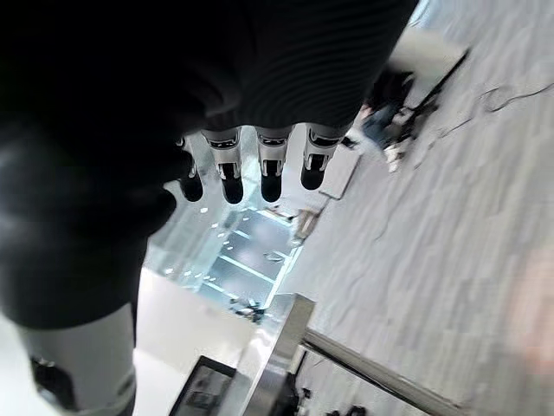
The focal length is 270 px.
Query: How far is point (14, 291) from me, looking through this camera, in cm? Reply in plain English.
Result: Looking through the camera, point (14, 291) is about 6.1 cm away.
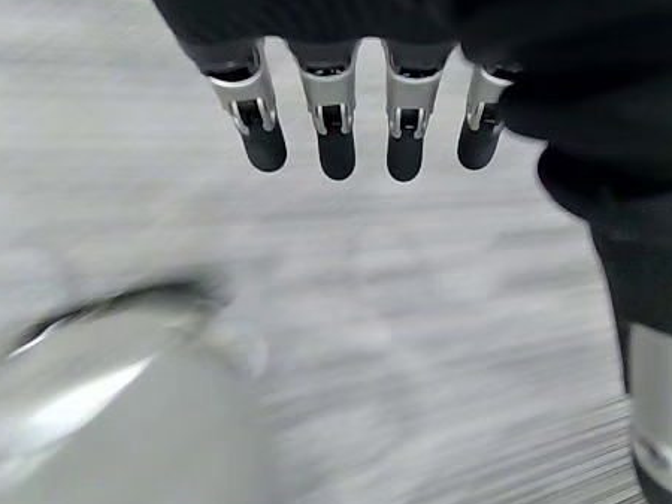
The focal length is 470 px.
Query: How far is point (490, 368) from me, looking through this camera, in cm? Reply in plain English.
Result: Looking through the camera, point (490, 368) is about 66.7 cm away.
